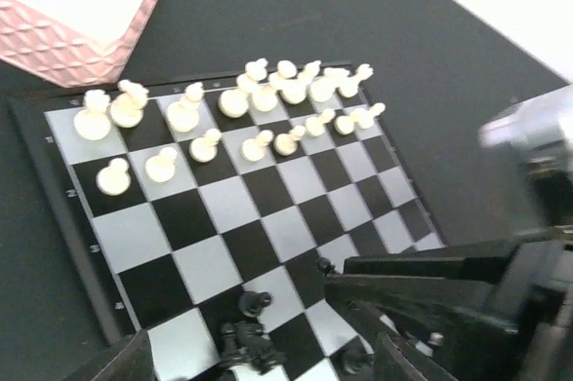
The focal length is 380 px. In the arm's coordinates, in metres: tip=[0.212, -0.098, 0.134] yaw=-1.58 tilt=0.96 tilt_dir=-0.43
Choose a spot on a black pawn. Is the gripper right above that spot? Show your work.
Black pawn: pixel (253, 302)
Where the gripper would land: (150, 369)
Offset right in the image ≈ 0.053 m
Offset up in the image ≈ 0.036 m
Image right, in the arm's axes = (cos(yaw), sin(yaw)) = (cos(-1.58), sin(-1.58)) = (-0.009, -1.000)
Image up, in the arm's axes = (-sin(yaw), cos(yaw)) = (1.000, -0.009)
Move = offset right · image right + offset up · image up = 0.053 · (-0.009, -1.000) + 0.036 · (1.000, -0.009) = (0.036, -0.053) m
Goal = tip + move = (0.212, -0.098) + (0.036, -0.053) = (0.248, -0.151) m
Distance to move = √(0.036² + (-0.053)²) = 0.064 m
Lined up (within 0.02 m)? 0.064 ≥ 0.02, so no
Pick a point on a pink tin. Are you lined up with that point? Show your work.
Pink tin: pixel (70, 36)
Where the gripper would land: (150, 369)
Offset right in the image ≈ -0.067 m
Offset up in the image ≈ 0.156 m
Image right, in the arm's axes = (cos(yaw), sin(yaw)) = (cos(-1.58), sin(-1.58)) = (-0.009, -1.000)
Image up, in the arm's axes = (-sin(yaw), cos(yaw)) = (1.000, -0.009)
Move = offset right · image right + offset up · image up = -0.067 · (-0.009, -1.000) + 0.156 · (1.000, -0.009) = (0.157, 0.066) m
Goal = tip + move = (0.212, -0.098) + (0.157, 0.066) = (0.369, -0.032) m
Distance to move = √(0.157² + 0.066²) = 0.170 m
Lined up (within 0.02 m)? 0.170 ≥ 0.02, so no
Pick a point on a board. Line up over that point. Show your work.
Board: pixel (168, 253)
Where the gripper would land: (150, 369)
Offset right in the image ≈ 0.002 m
Offset up in the image ≈ 0.059 m
Image right, in the arm's axes = (cos(yaw), sin(yaw)) = (cos(-1.58), sin(-1.58)) = (-0.009, -1.000)
Image up, in the arm's axes = (-sin(yaw), cos(yaw)) = (1.000, -0.009)
Move = offset right · image right + offset up · image up = 0.002 · (-0.009, -1.000) + 0.059 · (1.000, -0.009) = (0.059, -0.003) m
Goal = tip + move = (0.212, -0.098) + (0.059, -0.003) = (0.271, -0.101) m
Distance to move = √(0.059² + (-0.003)²) = 0.059 m
Lined up before the move (within 0.02 m)? 0.059 ≥ 0.02, so no
